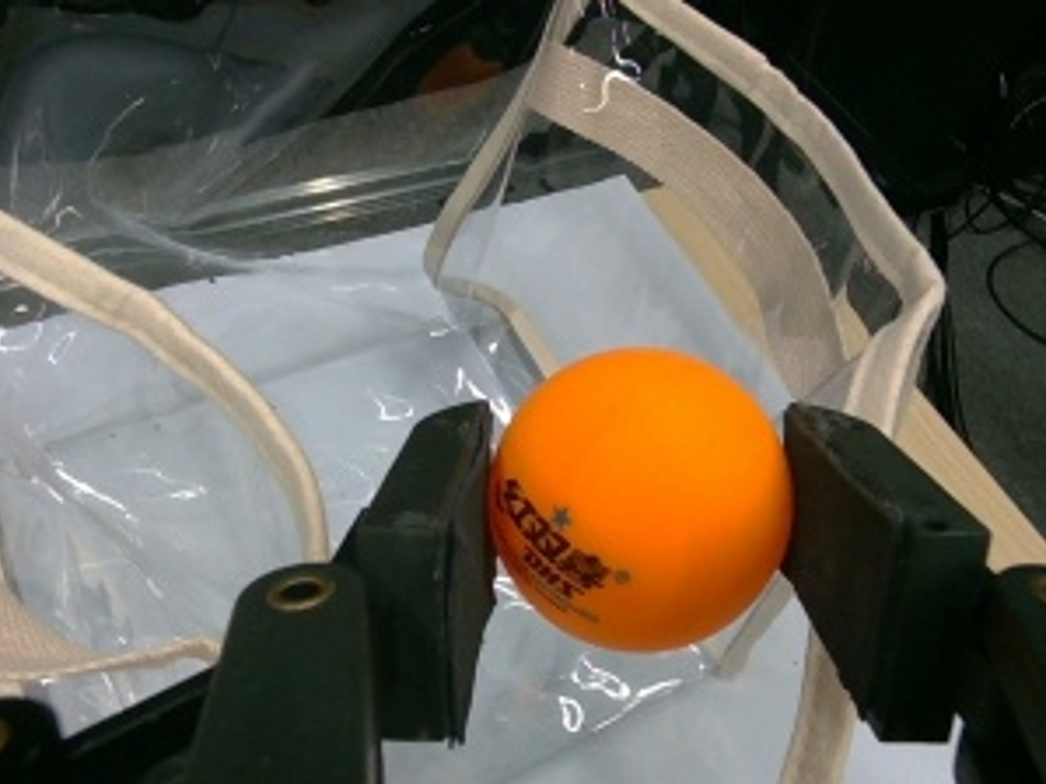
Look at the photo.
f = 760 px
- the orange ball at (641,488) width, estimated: 0.03 metres
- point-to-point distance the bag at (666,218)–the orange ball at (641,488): 0.41 metres
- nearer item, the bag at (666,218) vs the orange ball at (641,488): the orange ball
